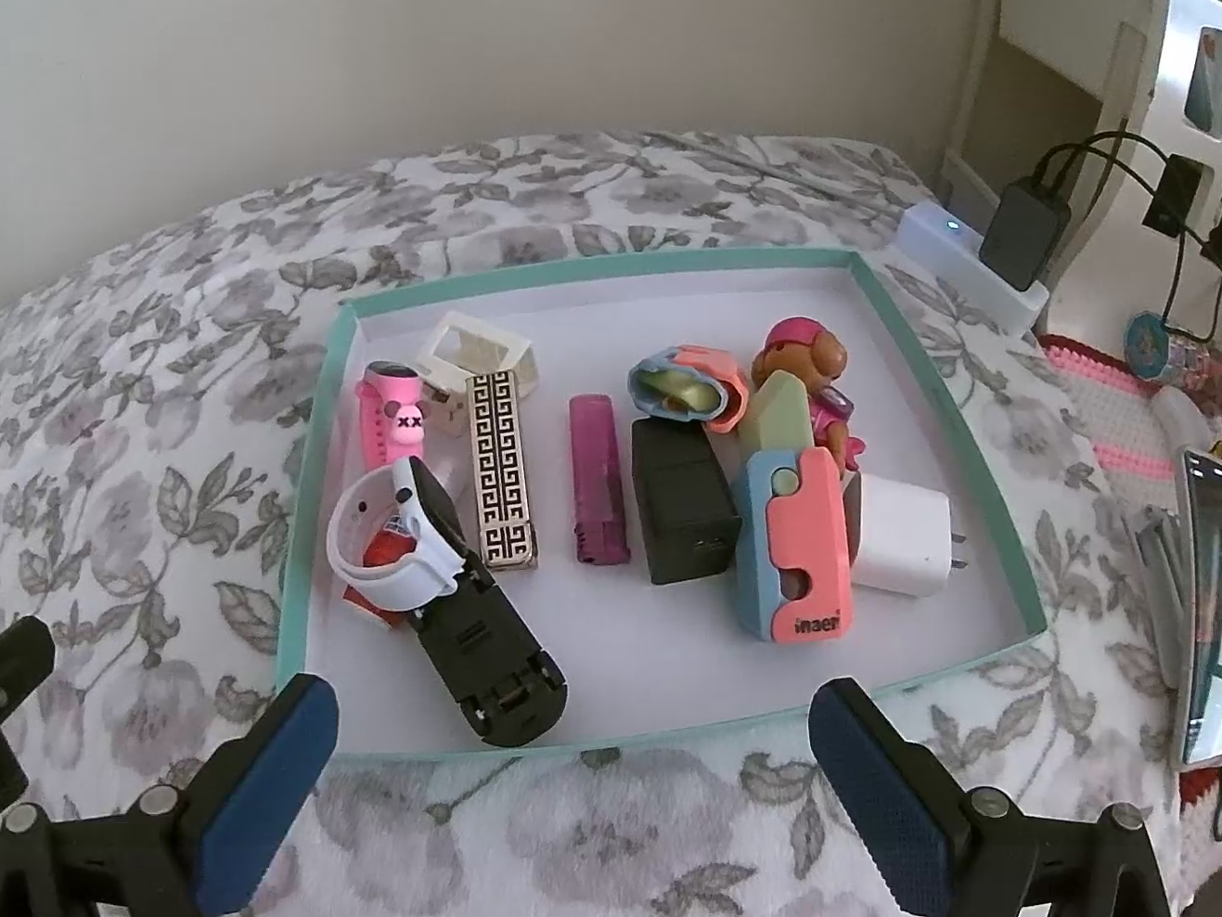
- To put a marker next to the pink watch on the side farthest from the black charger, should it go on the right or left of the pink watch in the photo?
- left
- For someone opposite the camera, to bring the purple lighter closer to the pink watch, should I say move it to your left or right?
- right
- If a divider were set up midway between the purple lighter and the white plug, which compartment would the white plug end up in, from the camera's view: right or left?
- right
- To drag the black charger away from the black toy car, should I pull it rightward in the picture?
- yes
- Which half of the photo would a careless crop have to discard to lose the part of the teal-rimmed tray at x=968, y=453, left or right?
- right
